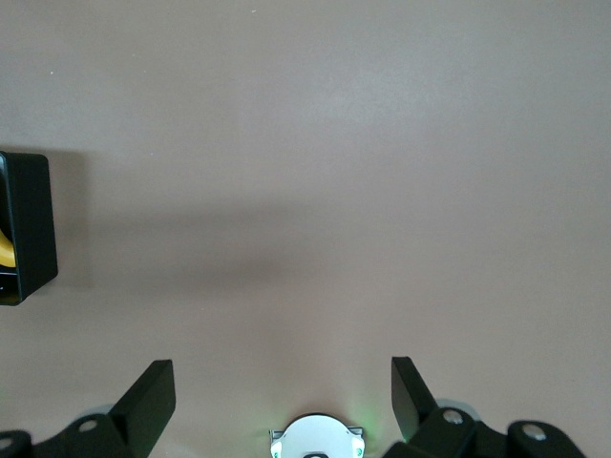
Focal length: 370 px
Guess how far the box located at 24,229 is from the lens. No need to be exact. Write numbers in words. five hundred fifty-eight millimetres
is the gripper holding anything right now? no, its fingers are open with nothing between them.
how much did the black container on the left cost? can't tell from a photo
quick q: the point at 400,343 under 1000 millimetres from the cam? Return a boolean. true
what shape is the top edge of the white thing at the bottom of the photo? rounded, like a dome
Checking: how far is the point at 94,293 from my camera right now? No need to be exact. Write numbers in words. six hundred eighty-two millimetres
